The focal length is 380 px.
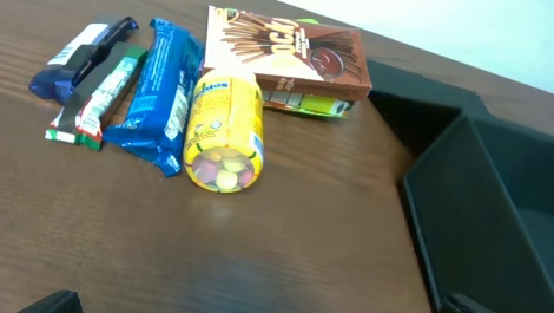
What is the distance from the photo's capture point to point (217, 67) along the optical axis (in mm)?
307

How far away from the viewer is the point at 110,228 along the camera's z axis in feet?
0.782

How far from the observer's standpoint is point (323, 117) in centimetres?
40.4

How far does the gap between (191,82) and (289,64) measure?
0.084 metres

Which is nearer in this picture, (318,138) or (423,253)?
(423,253)

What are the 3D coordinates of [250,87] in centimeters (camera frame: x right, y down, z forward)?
(-2.1, -5.3, 30.1)

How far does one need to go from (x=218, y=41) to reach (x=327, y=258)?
0.642 ft

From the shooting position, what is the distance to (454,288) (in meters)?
0.263

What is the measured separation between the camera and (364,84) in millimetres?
342

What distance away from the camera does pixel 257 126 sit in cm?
28.0

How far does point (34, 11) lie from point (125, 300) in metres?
0.314

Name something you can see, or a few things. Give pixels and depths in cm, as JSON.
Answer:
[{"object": "container", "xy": [536, 200], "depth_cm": 37.2}, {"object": "tube", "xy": [222, 141], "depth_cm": 25.3}]

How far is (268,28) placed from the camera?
13.47 inches

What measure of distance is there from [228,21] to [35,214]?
0.217m

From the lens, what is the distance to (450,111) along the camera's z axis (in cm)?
51.0

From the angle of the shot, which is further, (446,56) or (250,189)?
(446,56)

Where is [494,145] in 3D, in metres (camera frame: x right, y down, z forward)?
(0.176, -0.008, 0.320)

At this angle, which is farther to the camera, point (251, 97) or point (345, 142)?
point (345, 142)
